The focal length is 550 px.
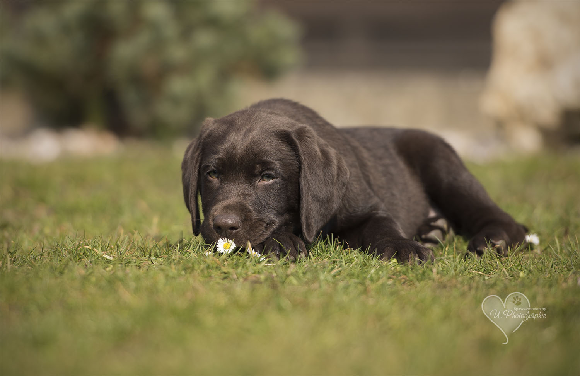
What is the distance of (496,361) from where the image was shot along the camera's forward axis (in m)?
1.87

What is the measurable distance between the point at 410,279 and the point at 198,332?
1161 mm

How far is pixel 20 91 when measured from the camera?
10531 millimetres

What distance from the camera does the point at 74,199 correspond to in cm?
570

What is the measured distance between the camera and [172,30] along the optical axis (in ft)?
31.4

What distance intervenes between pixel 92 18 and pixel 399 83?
7.34 metres

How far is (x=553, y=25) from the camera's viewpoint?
9.22 m

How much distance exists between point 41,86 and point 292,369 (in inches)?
391

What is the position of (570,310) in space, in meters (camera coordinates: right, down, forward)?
(1.17, 0.51, 2.28)

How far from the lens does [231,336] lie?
203 centimetres

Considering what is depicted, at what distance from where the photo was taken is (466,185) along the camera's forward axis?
4.22 meters

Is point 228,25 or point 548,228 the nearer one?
point 548,228

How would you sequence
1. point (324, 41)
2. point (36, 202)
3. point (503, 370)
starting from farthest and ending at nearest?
point (324, 41) > point (36, 202) > point (503, 370)

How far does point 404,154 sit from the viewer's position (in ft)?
14.8

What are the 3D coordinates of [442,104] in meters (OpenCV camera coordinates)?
(3.74, -2.05, 13.40)

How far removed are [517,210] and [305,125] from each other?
8.49 feet

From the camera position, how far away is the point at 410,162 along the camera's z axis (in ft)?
14.8

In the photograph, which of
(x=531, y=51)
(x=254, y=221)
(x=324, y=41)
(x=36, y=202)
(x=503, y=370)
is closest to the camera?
(x=503, y=370)

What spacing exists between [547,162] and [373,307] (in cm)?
591

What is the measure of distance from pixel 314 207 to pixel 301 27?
1233 cm

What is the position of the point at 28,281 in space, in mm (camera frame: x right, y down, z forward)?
(-1194, 425, 2502)

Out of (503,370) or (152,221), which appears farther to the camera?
(152,221)

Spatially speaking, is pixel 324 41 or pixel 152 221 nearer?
pixel 152 221
